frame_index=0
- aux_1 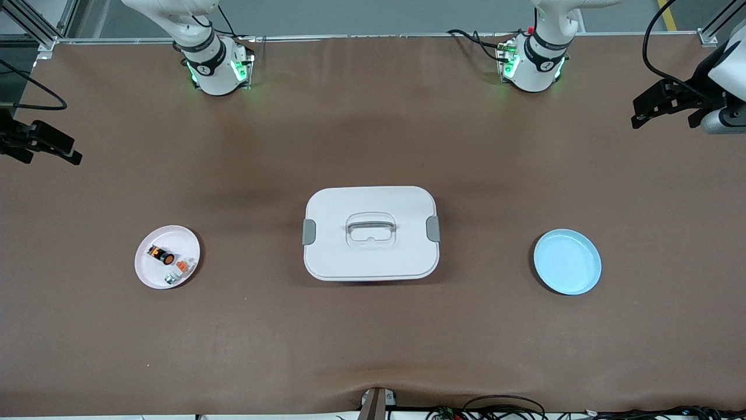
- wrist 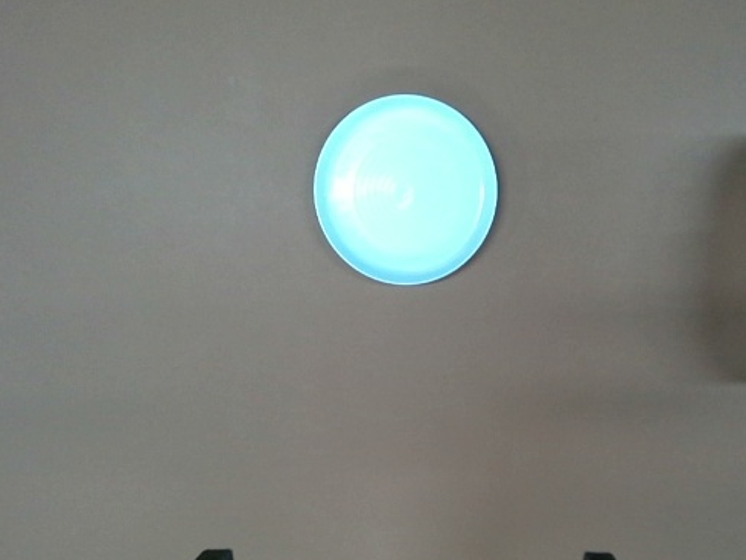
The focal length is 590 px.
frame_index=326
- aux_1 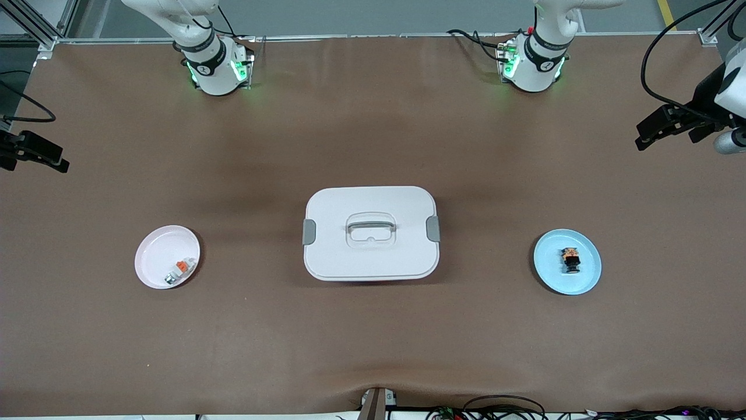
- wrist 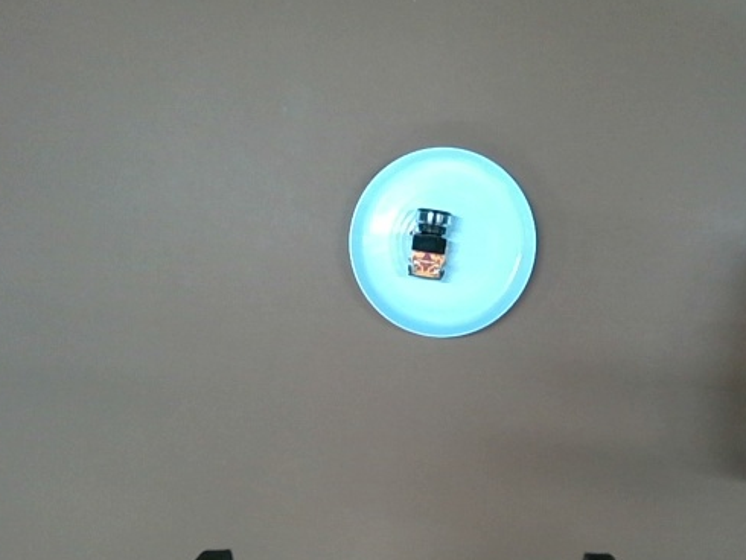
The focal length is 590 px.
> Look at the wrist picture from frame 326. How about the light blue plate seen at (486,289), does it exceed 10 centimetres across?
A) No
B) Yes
B
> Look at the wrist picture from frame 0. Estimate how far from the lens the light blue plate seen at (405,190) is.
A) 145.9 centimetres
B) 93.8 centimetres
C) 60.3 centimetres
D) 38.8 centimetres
C
